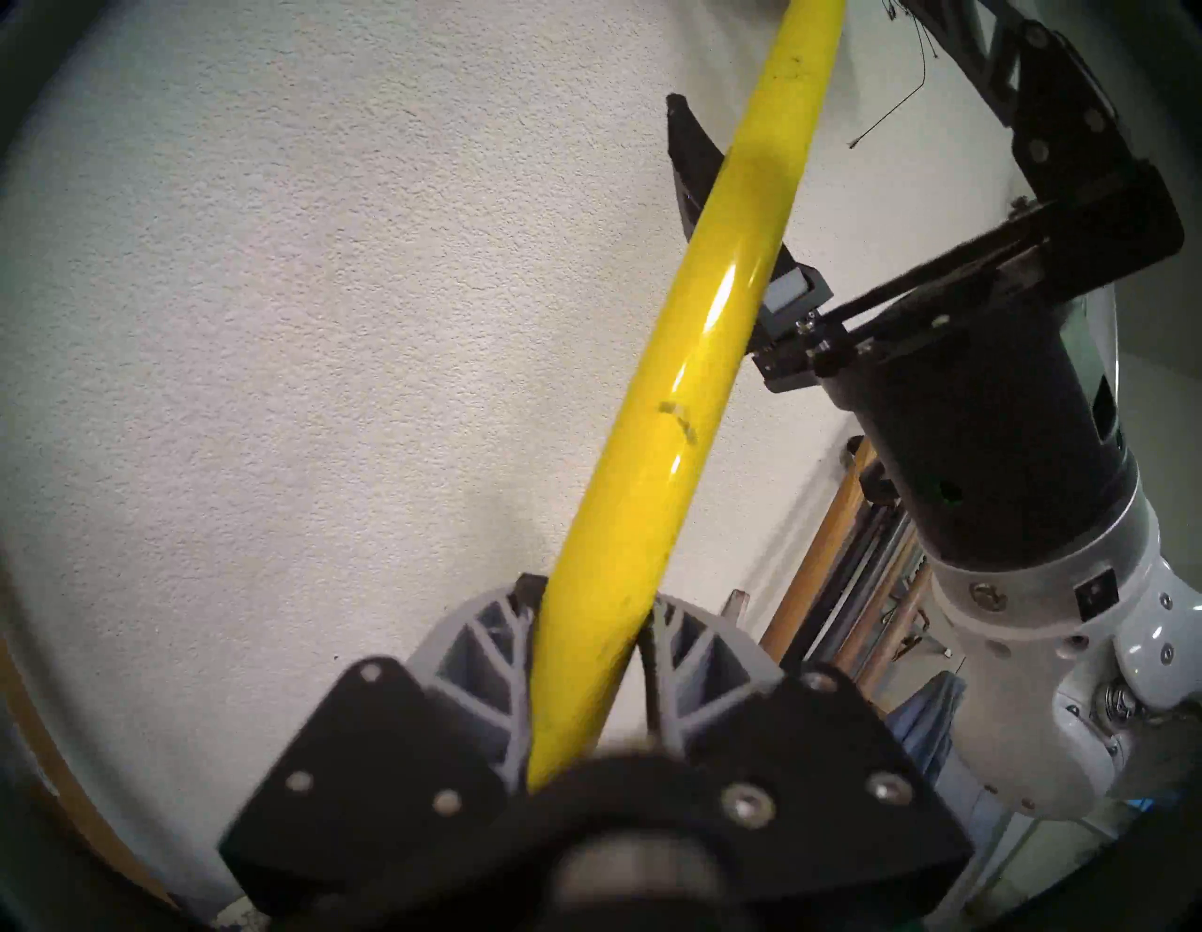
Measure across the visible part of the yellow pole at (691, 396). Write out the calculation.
Physical size ≈ 2.4 cm
Endpoints: (635, 373), (723, 409)
Size in pixels = √((723 − 635)² + (409 − 373)²) = 95 px
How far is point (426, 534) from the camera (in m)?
0.319
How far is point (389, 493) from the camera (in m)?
0.293
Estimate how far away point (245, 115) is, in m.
0.179
